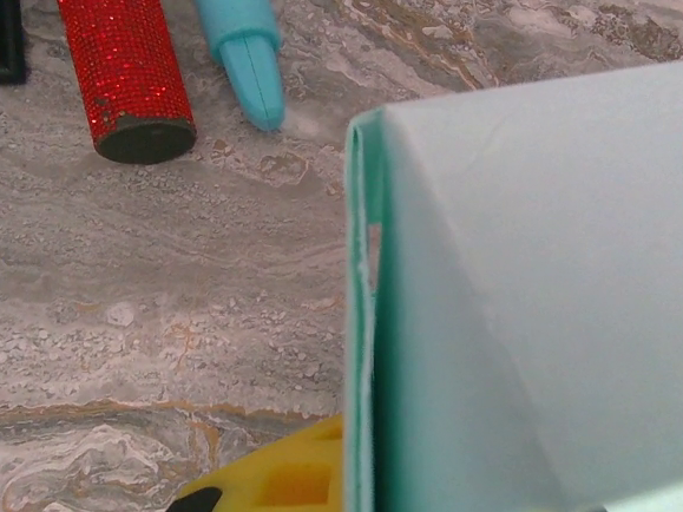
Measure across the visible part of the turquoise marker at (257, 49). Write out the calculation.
True span ~ 3.0 cm
Edges: (216, 62), (281, 42)
Span in pixels = sqrt((281 - 216)**2 + (62 - 42)**2) = 68 px
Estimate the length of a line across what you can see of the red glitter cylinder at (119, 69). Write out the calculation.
True span ~ 3.7 cm
Edges: (78, 80), (174, 55)
Span in pixels = sqrt((174 - 78)**2 + (80 - 55)**2) = 99 px
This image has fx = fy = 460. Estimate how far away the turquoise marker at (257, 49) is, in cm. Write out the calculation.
Distance from the camera = focal length * true span / span in pixels = 460 * 3.0 / 68 = 20.3 cm
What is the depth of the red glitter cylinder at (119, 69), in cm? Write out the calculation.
Distance from the camera = focal length * true span / span in pixels = 460 * 3.7 / 99 = 17.2 cm
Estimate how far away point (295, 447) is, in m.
0.07
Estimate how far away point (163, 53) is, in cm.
18.4
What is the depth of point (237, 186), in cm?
21.1
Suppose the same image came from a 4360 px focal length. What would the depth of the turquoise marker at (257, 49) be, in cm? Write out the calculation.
Distance from the camera = focal length * true span / span in pixels = 4360 * 3.0 / 68 = 192.4 cm
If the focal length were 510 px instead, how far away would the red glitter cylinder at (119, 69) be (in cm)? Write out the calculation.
Distance from the camera = focal length * true span / span in pixels = 510 * 3.7 / 99 = 19.1 cm
